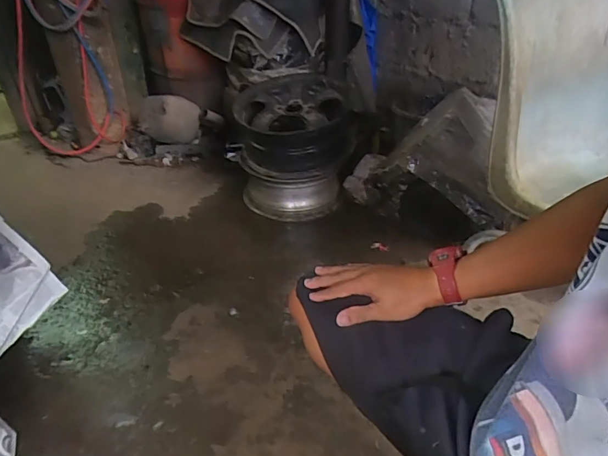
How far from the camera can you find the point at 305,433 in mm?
847

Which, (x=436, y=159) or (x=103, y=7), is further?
(x=103, y=7)

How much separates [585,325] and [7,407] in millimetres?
1062

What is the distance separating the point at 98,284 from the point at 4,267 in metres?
0.446

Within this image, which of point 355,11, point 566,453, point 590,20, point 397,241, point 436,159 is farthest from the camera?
point 355,11

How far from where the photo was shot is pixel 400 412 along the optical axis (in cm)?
52.5

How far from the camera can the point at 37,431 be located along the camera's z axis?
2.765ft

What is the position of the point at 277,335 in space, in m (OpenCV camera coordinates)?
(-0.069, 0.271, 1.065)

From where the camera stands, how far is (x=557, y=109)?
3.016 ft

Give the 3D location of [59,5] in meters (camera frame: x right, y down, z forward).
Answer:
(-0.934, -0.849, 1.607)

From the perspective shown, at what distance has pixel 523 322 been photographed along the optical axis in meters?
1.101

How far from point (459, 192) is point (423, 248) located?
24.0 cm

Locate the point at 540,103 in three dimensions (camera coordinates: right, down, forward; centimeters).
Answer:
(47.8, -25.3, 90.1)

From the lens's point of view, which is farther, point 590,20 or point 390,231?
point 390,231

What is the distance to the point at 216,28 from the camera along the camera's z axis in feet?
5.666

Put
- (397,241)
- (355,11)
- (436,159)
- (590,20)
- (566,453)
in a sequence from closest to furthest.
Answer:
1. (566,453)
2. (590,20)
3. (436,159)
4. (397,241)
5. (355,11)

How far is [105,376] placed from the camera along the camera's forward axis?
0.957 meters

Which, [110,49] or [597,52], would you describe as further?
[110,49]

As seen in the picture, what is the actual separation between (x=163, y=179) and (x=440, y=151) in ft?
3.700

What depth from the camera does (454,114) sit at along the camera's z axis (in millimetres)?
1128

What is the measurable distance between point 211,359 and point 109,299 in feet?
1.257

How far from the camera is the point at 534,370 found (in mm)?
356

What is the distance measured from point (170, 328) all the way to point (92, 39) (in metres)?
1.323
